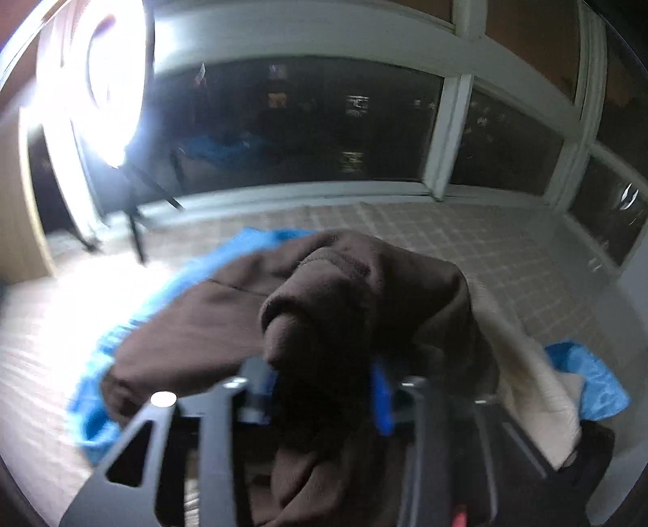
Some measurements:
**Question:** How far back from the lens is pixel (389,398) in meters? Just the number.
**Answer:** 0.066

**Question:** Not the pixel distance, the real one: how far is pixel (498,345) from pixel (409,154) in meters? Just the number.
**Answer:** 0.524

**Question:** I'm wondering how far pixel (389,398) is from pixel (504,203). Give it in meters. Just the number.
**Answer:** 0.825

